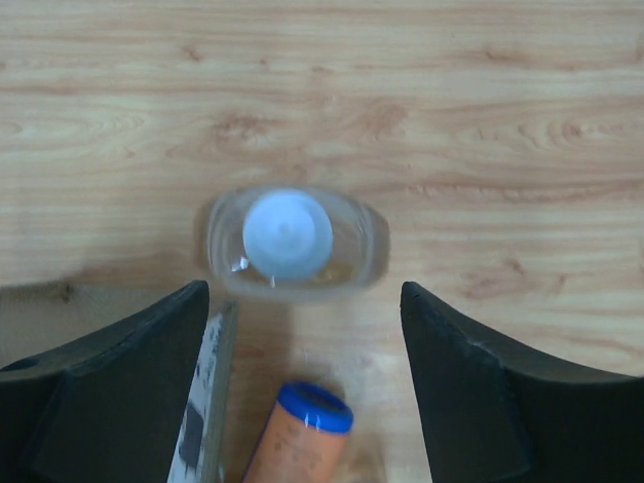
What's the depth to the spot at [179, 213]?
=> about 31.0 cm
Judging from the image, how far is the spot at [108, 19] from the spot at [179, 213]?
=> about 16.8 cm
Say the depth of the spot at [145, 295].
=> about 30.6 cm
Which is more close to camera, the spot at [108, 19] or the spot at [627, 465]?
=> the spot at [627, 465]
